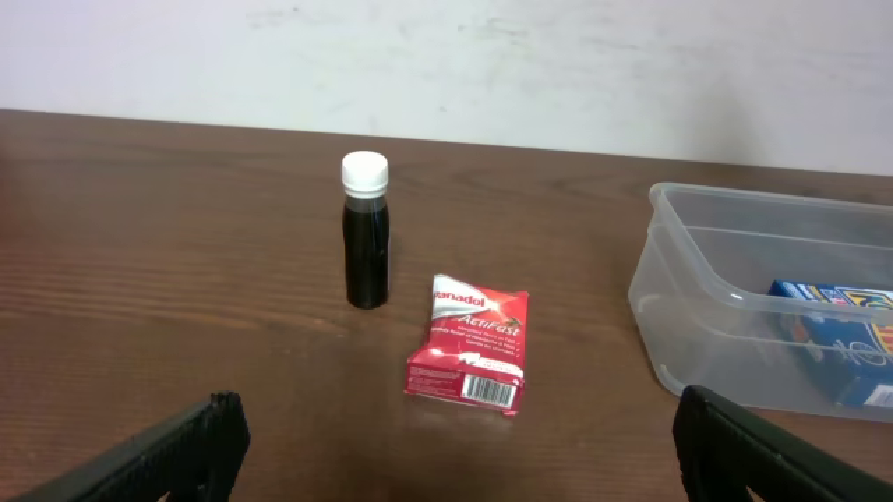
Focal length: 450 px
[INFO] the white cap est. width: 28 millimetres
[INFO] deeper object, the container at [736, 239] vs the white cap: the container
